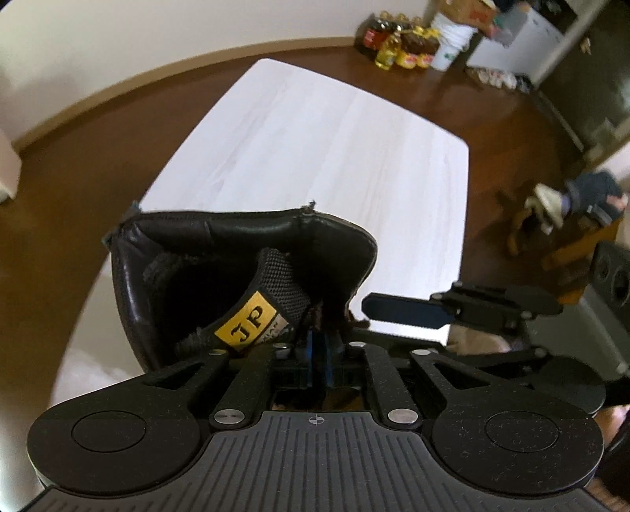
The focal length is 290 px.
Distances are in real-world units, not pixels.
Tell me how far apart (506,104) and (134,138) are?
290.6 centimetres

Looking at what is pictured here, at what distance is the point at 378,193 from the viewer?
1.163 ft

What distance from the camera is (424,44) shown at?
1.517 meters

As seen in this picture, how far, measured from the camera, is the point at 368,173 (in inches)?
14.22

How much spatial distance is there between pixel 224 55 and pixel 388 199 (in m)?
1.646

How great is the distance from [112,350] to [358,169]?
35.4cm

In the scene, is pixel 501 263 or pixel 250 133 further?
pixel 501 263

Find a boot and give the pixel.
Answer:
(221,275)

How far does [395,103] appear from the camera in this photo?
1.545m

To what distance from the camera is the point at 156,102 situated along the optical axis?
117.7 centimetres

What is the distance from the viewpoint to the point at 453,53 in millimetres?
1721

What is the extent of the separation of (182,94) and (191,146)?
1286 mm

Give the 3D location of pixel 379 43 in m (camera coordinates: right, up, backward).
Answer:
(0.431, 1.529, -1.610)

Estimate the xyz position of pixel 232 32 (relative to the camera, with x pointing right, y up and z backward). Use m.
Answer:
(-0.482, 1.305, -1.240)

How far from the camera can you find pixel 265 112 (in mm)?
359

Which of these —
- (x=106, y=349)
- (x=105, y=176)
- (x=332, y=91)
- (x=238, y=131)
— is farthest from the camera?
(x=105, y=176)

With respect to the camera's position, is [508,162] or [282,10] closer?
[282,10]

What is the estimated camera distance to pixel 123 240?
11.4 cm
